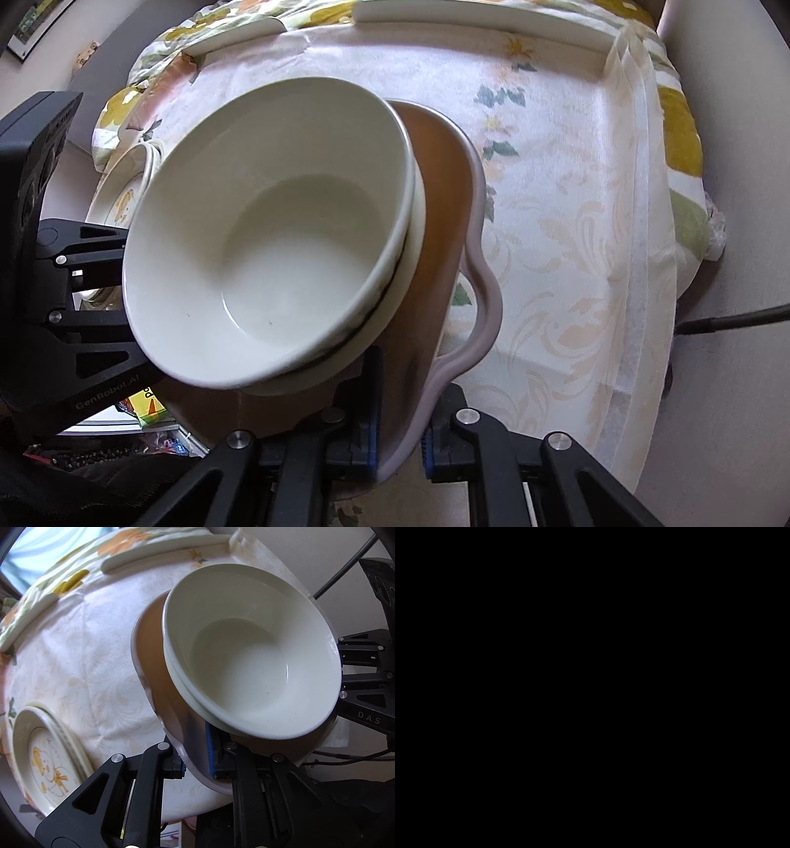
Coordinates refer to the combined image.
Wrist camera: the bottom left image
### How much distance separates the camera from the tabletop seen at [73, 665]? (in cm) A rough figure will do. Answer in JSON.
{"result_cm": 17}

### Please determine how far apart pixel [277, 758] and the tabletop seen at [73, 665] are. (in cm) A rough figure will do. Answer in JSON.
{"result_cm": 25}

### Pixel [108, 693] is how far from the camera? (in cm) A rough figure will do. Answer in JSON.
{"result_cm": 16}

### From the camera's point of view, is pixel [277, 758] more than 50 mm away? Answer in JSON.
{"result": true}

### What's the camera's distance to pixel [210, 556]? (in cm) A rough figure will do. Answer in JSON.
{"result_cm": 23}

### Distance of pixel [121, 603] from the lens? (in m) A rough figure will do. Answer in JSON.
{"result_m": 0.19}

